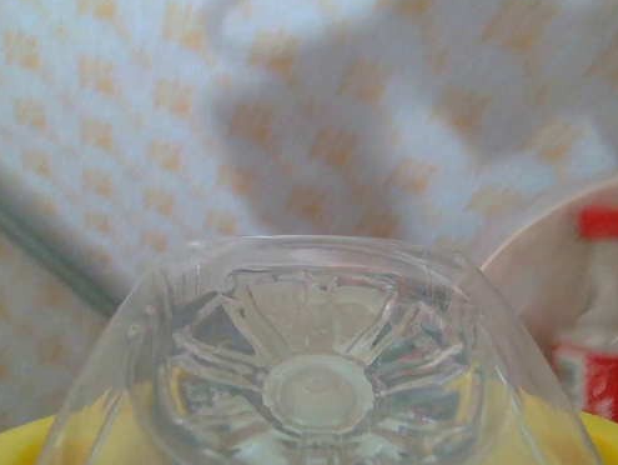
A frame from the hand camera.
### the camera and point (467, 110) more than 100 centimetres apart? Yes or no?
no

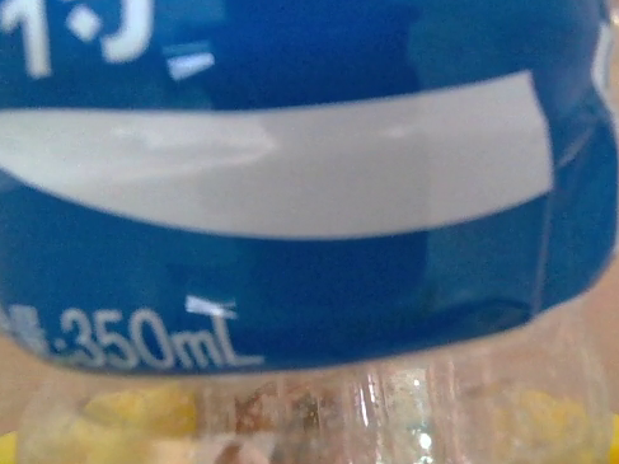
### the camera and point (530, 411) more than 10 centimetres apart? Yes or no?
no

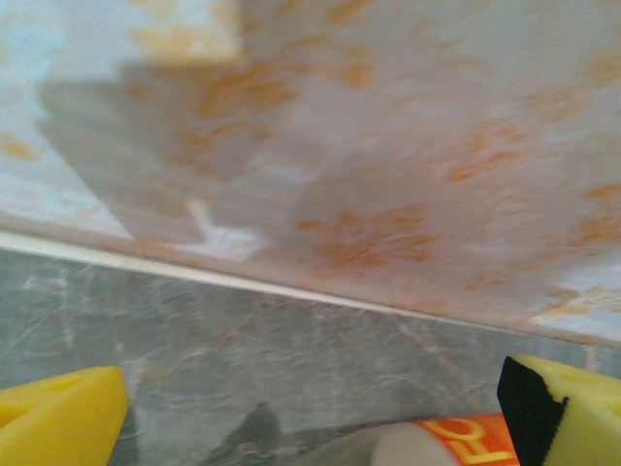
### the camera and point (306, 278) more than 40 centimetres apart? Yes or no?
no

